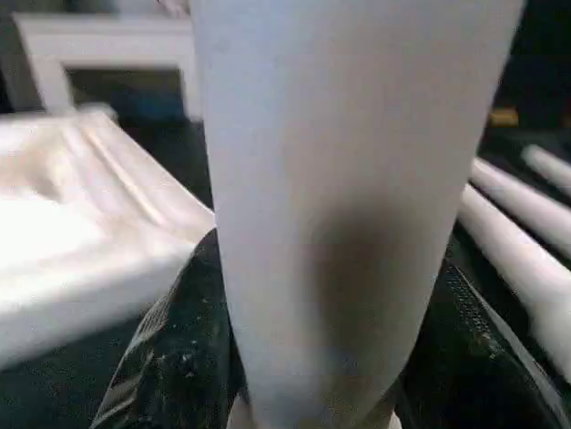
From the spot at pixel (185, 293), how far is the leg at (344, 205) in cm? No need to be exact.
Estimated: 4 cm.
Work out whether the spot at pixel (321, 354) or the spot at pixel (336, 106) is the more distant one.
It would be the spot at pixel (321, 354).
Distance, the spot at pixel (560, 335) to the spot at pixel (295, 372) in cm? No need to be exact.
Just about 19 cm.
Is the spot at pixel (560, 335) or is the spot at pixel (295, 372) the farther one from the camera?
The spot at pixel (560, 335) sits farther back.
Where along the depth axis is the leg at (344, 205), counting from the camera in cm? No need to be exact.
About 5 cm from the camera.
Checking: how far is the spot at pixel (438, 322) from my camera right now in cm? No need to be exact.
7 cm, roughly.
From the camera's point of view, is the spot at pixel (185, 293) more than 3 cm away?
Yes.
